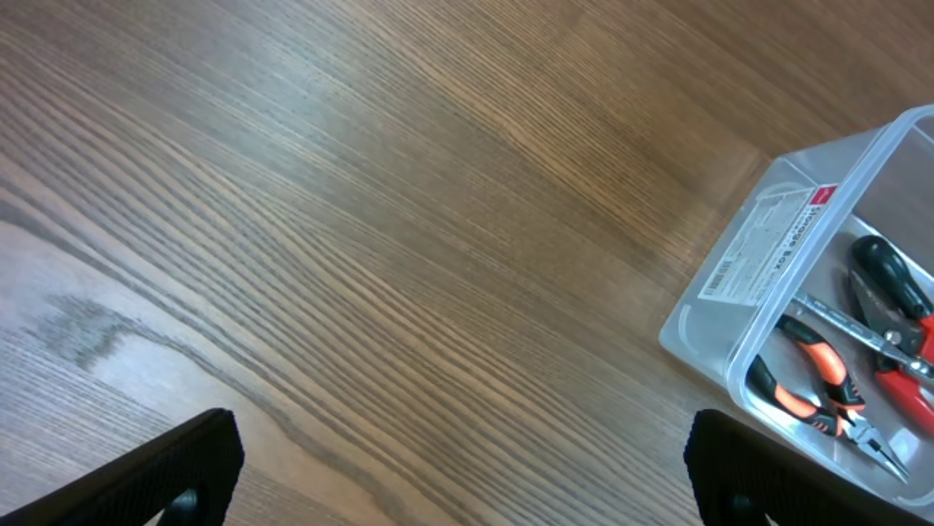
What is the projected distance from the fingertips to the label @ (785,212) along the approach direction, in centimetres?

18.8 centimetres

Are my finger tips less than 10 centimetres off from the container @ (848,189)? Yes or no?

no

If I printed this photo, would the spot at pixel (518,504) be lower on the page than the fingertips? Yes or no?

yes

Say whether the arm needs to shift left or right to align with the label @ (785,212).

right

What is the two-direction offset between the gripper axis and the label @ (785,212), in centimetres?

18.6 centimetres to the right, 2.1 centimetres down

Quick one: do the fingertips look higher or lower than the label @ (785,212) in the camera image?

lower

